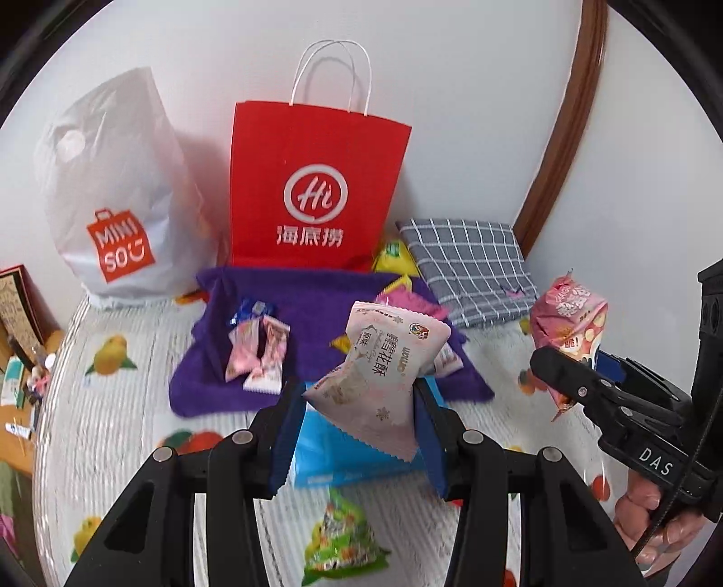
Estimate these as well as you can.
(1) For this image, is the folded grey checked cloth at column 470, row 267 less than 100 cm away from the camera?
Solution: Yes.
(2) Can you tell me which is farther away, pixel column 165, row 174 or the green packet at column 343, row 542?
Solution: Pixel column 165, row 174.
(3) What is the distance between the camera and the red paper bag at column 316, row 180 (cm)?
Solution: 31.9 cm.
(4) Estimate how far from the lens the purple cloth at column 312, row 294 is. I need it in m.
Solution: 0.414 m.
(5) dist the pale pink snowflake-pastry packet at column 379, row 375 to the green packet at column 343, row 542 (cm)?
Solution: 15.4 cm.
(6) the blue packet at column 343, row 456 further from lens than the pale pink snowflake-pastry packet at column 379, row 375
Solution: Yes.
